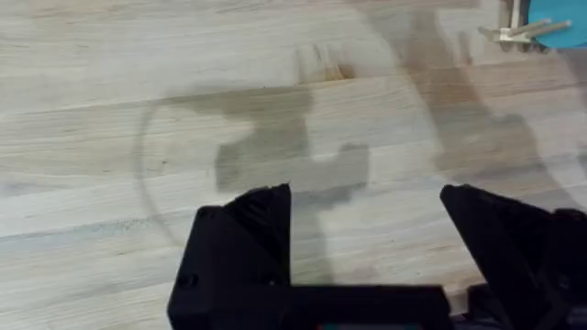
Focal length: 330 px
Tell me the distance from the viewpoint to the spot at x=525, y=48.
About 458mm.
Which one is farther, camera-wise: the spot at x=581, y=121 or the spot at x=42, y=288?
The spot at x=581, y=121.
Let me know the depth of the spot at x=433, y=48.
About 439mm.
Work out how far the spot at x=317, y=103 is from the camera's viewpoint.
About 426mm.
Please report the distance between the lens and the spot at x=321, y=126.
About 431mm.
